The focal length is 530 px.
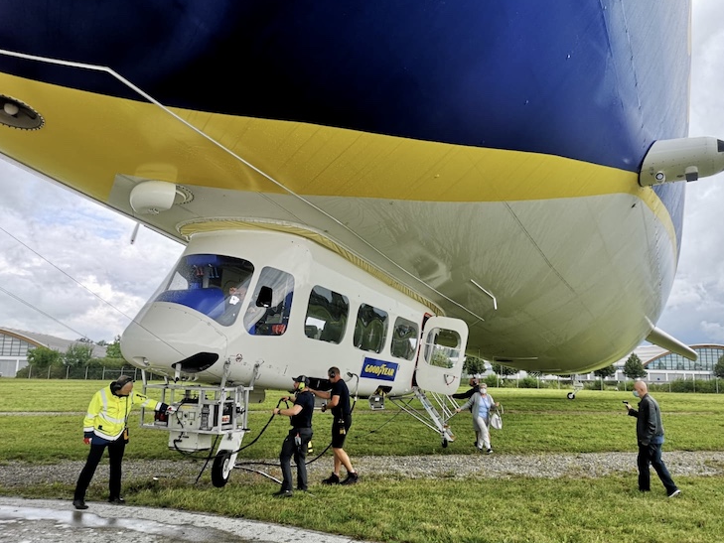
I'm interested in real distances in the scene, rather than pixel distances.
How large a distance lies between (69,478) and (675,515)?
318 inches

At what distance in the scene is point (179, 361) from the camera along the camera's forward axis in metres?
5.75

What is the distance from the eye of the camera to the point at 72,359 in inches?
954

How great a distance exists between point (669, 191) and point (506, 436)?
718cm

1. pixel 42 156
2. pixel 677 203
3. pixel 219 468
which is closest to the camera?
pixel 42 156

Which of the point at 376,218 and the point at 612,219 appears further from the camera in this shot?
the point at 612,219

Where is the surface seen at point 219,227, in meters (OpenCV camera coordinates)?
(-1.81, -0.56, 6.77)

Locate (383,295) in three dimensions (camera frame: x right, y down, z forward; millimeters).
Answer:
(335, 363, 8030)

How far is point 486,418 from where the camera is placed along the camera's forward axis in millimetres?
11240

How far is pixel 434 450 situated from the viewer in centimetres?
1096

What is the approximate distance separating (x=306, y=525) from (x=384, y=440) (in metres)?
7.49

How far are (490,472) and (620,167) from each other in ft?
17.1

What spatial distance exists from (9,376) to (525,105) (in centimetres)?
4856

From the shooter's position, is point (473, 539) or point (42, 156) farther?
point (42, 156)

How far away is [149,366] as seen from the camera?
6.00m

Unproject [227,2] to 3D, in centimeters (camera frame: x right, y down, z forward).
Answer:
(-102, -205, 408)

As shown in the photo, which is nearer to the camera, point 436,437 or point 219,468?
point 219,468

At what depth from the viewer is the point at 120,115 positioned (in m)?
4.79

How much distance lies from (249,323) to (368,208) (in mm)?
1912

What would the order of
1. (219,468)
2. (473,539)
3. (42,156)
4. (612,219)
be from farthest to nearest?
1. (612,219)
2. (219,468)
3. (42,156)
4. (473,539)

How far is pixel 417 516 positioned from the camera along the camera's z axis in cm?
552

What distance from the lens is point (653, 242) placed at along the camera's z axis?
10552 mm

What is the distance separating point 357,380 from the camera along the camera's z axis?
24.9 feet
